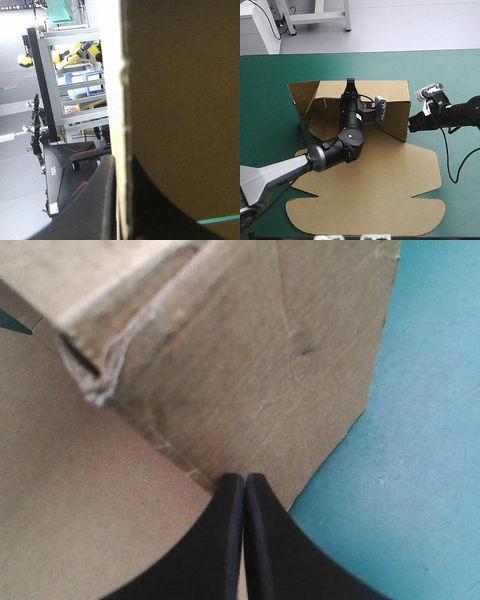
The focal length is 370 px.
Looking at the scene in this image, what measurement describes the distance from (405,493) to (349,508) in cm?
3.2

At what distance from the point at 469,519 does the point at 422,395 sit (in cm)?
7.3

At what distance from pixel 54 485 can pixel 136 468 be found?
0.259ft

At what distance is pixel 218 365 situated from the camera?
0.293 feet

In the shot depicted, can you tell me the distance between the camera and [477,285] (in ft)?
0.791

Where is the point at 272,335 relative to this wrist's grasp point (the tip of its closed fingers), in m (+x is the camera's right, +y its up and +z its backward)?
(0.008, 0.050, 0.023)

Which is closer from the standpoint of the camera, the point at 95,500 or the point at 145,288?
the point at 145,288

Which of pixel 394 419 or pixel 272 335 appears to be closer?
pixel 272 335

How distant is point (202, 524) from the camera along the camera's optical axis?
0.086 meters

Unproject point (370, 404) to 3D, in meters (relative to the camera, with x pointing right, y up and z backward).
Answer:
(0.083, -0.001, -0.234)

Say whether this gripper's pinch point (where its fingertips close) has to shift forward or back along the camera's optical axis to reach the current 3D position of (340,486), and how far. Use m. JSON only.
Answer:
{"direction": "forward", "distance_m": 0.100}

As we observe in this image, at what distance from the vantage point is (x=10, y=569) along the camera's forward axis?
0.965 ft

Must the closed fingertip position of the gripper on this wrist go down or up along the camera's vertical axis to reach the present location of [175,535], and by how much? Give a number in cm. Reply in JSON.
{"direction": "down", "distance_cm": 6.0}

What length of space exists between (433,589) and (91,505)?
9.27 inches

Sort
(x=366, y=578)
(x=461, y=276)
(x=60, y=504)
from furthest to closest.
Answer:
1. (x=60, y=504)
2. (x=461, y=276)
3. (x=366, y=578)

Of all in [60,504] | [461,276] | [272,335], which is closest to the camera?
[272,335]

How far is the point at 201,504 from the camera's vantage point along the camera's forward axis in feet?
0.859

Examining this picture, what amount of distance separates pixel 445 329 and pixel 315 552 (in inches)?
8.37

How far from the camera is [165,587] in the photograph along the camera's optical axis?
0.062 meters

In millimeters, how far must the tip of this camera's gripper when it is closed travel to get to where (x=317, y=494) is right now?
114

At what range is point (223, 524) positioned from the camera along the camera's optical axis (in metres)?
0.086

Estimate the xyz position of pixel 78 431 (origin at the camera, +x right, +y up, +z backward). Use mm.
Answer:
(-138, -25, -319)

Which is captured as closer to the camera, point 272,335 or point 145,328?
point 145,328

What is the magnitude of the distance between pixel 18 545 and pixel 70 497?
0.184 feet

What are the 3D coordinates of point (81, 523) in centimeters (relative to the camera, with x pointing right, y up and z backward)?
(-12.1, -9.3, -28.7)

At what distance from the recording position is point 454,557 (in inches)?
7.70

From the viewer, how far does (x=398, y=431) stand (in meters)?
0.224
